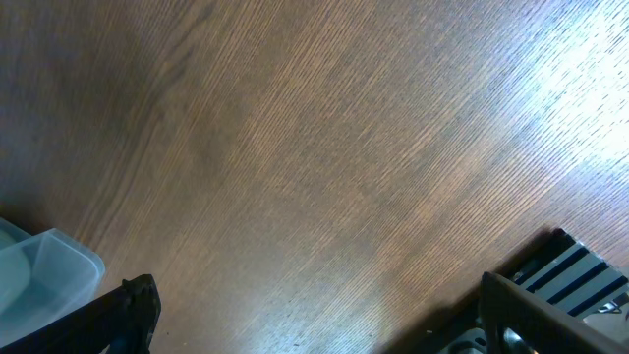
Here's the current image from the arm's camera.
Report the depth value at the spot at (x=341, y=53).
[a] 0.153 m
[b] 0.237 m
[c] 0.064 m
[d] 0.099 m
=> b
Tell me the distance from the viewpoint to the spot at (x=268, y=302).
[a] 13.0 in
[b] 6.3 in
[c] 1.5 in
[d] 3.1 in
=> a
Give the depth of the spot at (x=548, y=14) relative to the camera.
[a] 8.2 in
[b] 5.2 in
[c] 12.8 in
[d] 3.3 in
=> a
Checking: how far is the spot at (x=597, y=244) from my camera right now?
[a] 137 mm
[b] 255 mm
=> b
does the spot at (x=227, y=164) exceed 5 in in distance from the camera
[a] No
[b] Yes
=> b
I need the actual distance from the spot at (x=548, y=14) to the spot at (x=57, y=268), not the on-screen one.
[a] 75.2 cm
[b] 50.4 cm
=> b
